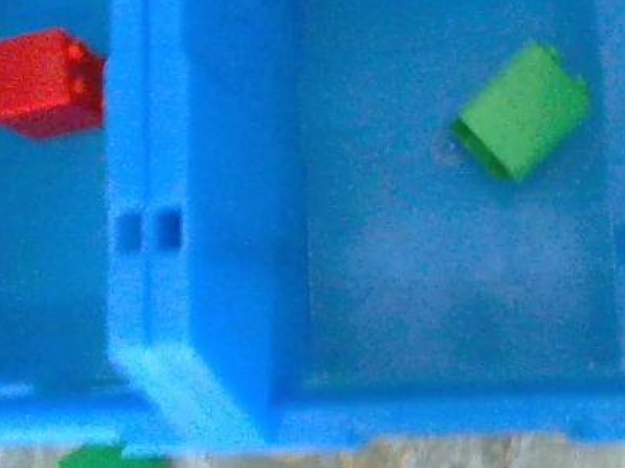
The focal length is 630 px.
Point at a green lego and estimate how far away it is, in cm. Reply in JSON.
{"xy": [523, 130], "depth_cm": 23.5}
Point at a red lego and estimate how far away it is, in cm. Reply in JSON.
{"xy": [38, 85], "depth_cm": 25.3}
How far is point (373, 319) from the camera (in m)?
0.261
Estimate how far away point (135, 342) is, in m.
0.158
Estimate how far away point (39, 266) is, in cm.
28.1
